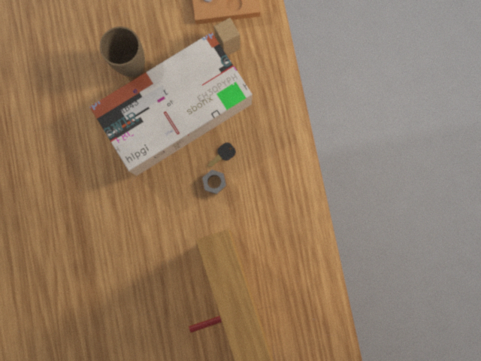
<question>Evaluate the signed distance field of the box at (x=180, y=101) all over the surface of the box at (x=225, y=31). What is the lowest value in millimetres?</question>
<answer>5 millimetres</answer>
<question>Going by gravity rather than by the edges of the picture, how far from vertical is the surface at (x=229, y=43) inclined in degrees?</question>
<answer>1°</answer>
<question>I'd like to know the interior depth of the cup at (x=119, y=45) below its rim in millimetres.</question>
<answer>77 millimetres</answer>
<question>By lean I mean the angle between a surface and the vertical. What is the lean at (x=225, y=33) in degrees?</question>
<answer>90°</answer>
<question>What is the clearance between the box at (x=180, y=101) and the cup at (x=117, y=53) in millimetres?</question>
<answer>13 millimetres</answer>
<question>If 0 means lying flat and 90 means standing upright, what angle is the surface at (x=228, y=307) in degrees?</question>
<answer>0°</answer>
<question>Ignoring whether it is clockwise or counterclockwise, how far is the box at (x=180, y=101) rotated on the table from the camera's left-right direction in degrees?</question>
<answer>32°</answer>
